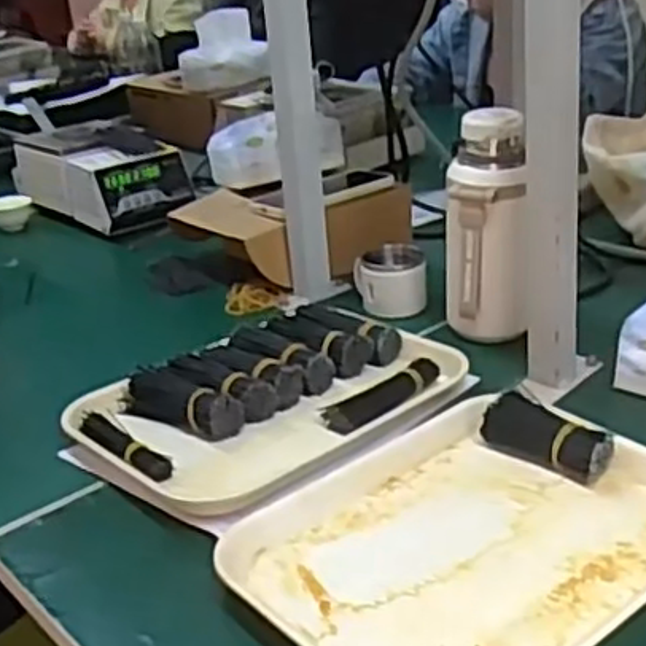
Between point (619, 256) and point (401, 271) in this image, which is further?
point (619, 256)

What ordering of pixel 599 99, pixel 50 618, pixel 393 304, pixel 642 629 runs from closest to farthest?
1. pixel 642 629
2. pixel 50 618
3. pixel 393 304
4. pixel 599 99

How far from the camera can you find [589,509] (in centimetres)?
66.7

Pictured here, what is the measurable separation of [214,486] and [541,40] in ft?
1.341

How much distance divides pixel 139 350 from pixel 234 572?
49.0 cm

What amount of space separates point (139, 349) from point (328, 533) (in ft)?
1.536

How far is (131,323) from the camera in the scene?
3.627 ft

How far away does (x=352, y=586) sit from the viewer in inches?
24.08

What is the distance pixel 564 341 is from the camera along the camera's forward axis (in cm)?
80.4

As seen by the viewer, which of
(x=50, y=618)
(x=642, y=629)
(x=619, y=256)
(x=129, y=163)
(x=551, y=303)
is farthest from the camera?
(x=129, y=163)

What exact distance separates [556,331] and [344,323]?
0.683 ft

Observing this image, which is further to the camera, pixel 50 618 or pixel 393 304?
pixel 393 304

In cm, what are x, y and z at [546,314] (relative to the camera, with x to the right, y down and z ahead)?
(18.7, -0.7, 80.2)

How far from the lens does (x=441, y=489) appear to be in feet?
2.314

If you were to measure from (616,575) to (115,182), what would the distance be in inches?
34.84

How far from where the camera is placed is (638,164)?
1102 mm

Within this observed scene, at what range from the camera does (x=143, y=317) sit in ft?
3.652

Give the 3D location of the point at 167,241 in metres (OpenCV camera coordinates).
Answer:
(-0.199, -0.105, 1.242)

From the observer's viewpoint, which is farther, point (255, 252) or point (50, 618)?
point (255, 252)

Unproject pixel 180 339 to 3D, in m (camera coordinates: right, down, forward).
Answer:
(-0.160, 0.019, 1.088)

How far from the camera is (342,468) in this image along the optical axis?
0.725 meters

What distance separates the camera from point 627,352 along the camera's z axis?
0.800 m

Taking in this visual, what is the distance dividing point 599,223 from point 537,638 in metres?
0.717
